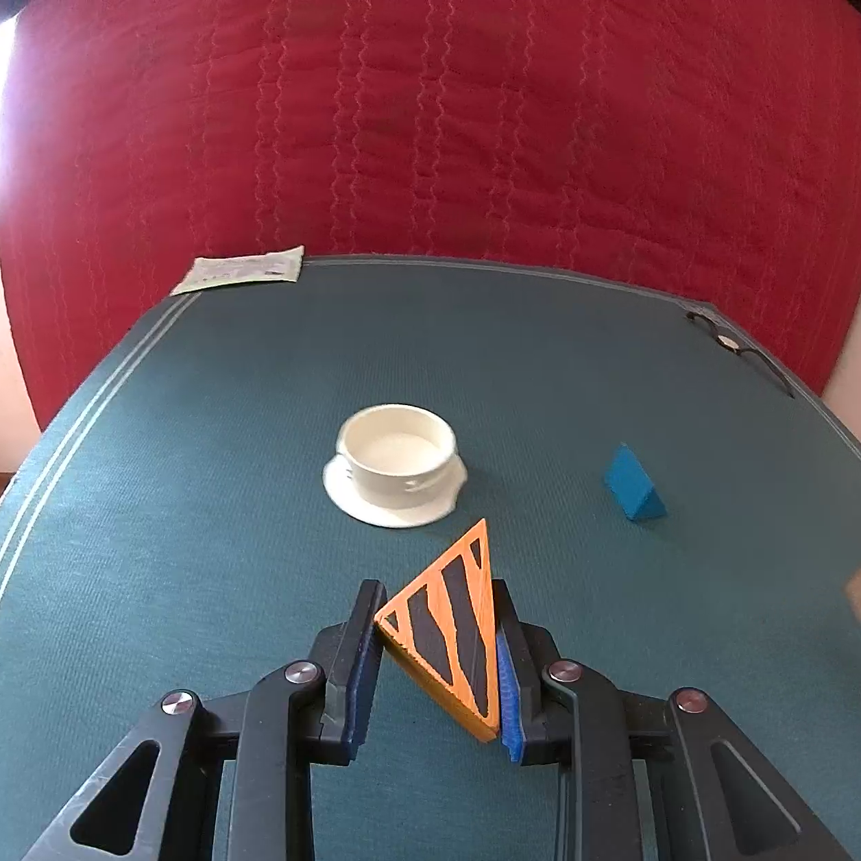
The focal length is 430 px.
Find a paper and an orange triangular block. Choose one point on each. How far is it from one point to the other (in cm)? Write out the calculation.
Paper: pixel (244, 269), depth ≈ 40.1 cm
Orange triangular block: pixel (450, 624), depth ≈ 9.8 cm
Gap across the image ≈ 35.4 cm
Depth gap = 40.1 - 9.8 = 30.3 cm
Straight-line distance = √(gap across the image² + depth gap²) = √(35.4² + 30.3²) = 46.6 cm
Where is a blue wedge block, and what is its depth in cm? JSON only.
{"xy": [635, 485], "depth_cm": 18.8}
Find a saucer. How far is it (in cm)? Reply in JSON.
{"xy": [367, 511], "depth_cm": 18.0}
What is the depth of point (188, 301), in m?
0.352
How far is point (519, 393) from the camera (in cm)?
26.8
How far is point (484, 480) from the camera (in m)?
0.207
